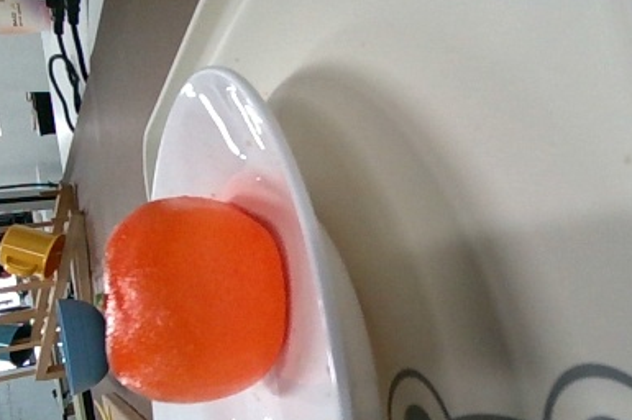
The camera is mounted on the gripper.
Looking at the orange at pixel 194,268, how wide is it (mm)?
56 millimeters
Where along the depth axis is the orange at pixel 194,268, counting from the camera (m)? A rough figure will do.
0.20 meters
